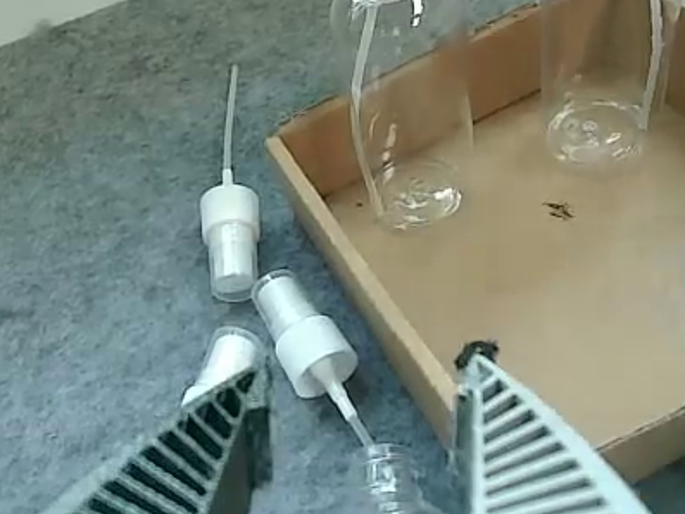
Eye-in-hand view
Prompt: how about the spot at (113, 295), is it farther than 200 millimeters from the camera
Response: yes

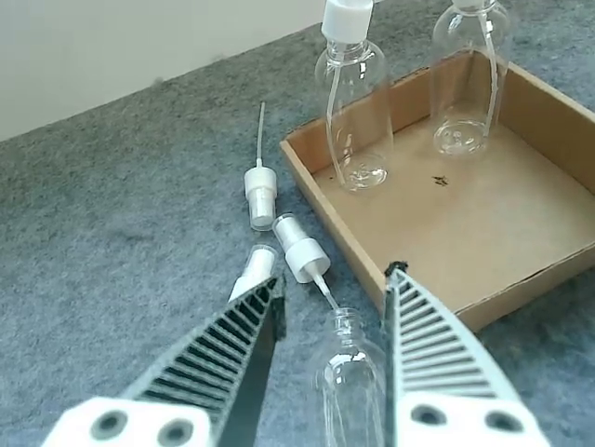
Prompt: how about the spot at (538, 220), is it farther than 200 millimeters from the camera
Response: yes

